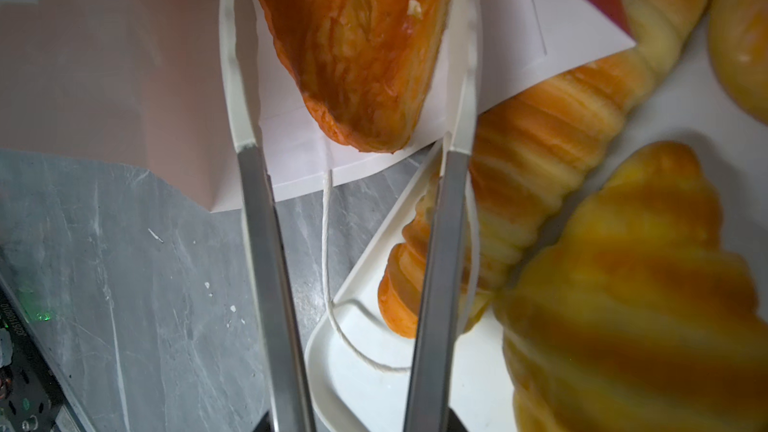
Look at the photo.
Tell me which is closer to the gripper's fingertips, the croissant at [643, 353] or the tray at [733, 134]. The croissant
Using the wrist camera's axes, express the position of the orange-brown pastry at [353, 15] relative to the tray at [733, 134] as left/right, up/down and forward/back distances. 14.3 cm left, 4.5 cm up, 0.5 cm forward
